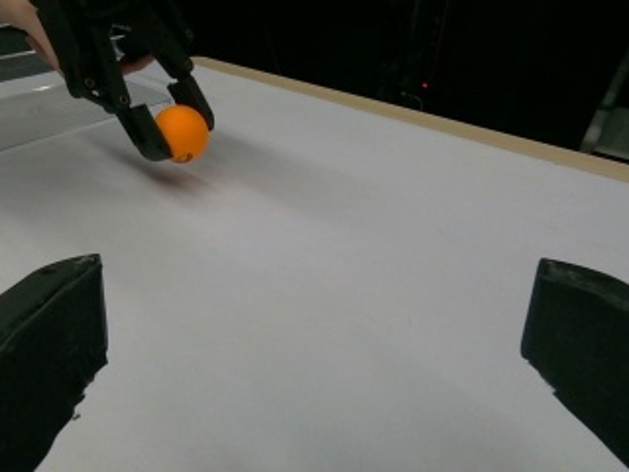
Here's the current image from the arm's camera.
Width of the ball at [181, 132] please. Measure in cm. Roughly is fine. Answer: Roughly 3 centimetres.
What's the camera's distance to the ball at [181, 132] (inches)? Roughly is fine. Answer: Roughly 11 inches.
